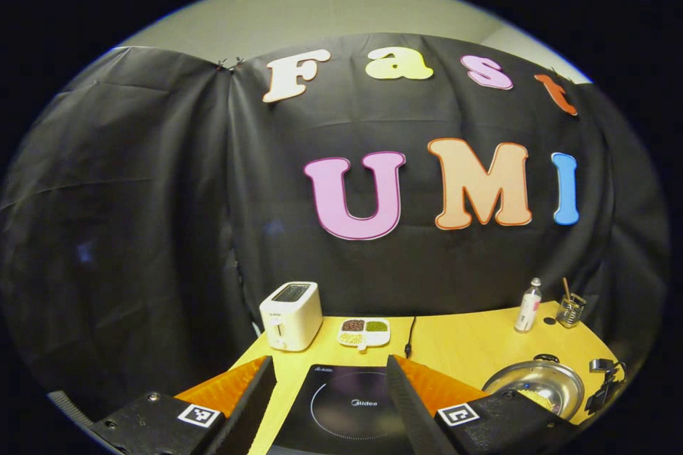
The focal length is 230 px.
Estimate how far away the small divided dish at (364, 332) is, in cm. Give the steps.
Real size ≈ 15.3 cm
Opposite edges: (338, 334), (390, 334)
Size in pixels = 390 − 338 = 52 px
Depth = focal length × real size / size in pixels = 230 × 15.3 / 52 = 67.7 cm
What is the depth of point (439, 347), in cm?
52.7
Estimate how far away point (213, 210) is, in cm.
73.3
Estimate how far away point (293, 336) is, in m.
0.579
